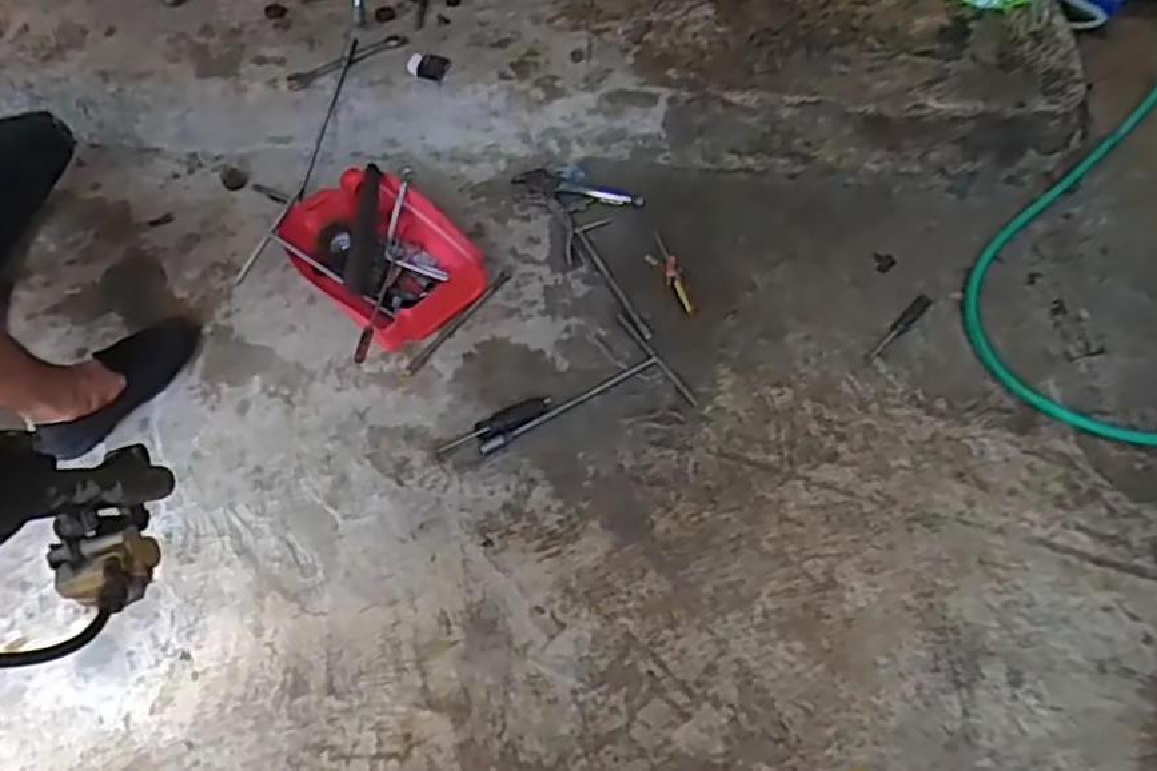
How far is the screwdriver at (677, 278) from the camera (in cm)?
138.0
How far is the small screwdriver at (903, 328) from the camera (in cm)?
130.0
